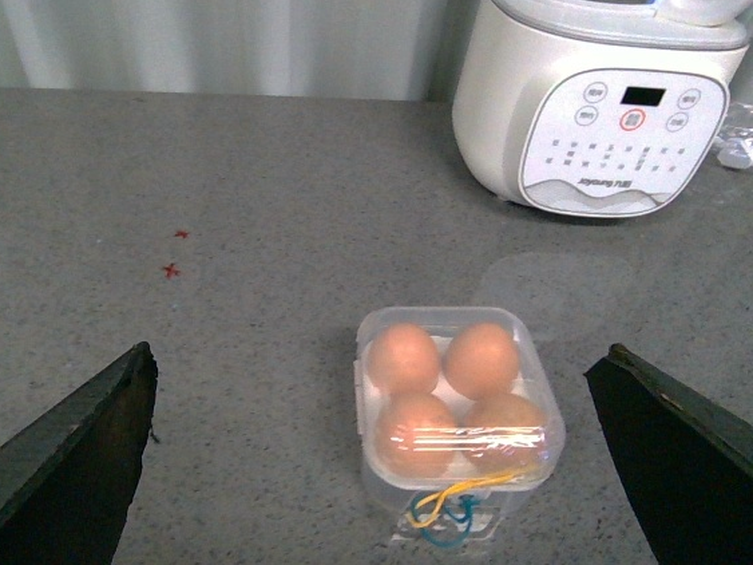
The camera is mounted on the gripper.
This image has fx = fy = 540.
Straight-line range from the fingertips to the egg at column 480, row 363: 21.5 cm.
From the end effector fingertips to the box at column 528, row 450 it is 18.9 cm.
